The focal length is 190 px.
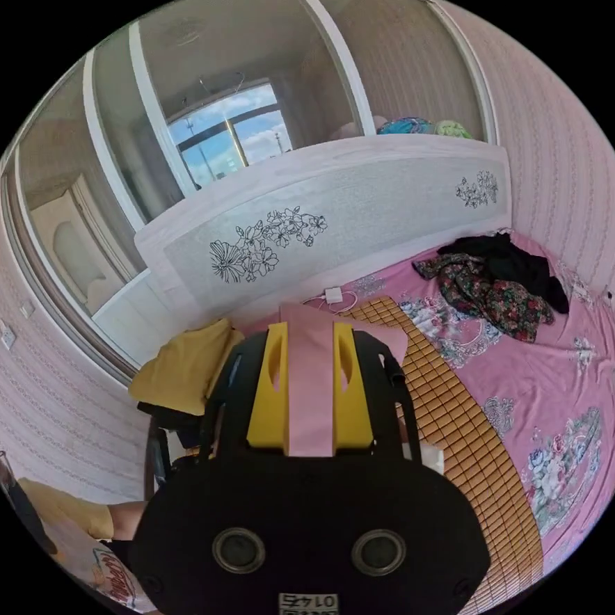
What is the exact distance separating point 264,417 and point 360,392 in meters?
0.039

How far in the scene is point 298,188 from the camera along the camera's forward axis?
0.577 m

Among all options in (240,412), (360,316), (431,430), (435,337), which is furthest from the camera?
(360,316)

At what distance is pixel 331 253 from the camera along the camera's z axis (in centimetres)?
69.8

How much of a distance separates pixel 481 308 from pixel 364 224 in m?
0.493

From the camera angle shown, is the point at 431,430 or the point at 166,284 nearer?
the point at 431,430

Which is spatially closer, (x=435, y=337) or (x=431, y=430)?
(x=431, y=430)

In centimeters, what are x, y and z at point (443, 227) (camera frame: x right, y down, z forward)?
(60.4, -37.3, 71.2)

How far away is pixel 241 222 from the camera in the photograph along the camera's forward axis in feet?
1.971

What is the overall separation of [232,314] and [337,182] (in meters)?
0.616

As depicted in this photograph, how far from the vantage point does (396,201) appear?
0.635 meters

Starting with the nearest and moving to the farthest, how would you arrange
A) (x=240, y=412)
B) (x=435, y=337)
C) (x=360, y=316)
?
1. (x=240, y=412)
2. (x=435, y=337)
3. (x=360, y=316)

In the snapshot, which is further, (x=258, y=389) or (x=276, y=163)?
(x=276, y=163)

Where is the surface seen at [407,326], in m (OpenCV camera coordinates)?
(0.303, 0.054, 0.544)

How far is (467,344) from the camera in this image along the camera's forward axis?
0.426 meters

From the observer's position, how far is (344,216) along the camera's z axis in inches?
25.19

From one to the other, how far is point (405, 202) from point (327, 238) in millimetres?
347

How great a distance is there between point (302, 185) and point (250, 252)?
0.286 m

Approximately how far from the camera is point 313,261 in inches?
27.58

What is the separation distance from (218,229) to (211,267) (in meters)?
0.134

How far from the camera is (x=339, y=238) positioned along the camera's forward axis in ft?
2.219

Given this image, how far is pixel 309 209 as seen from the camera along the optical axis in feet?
2.016

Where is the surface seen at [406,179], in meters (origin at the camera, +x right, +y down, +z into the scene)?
(0.368, -0.493, 0.595)
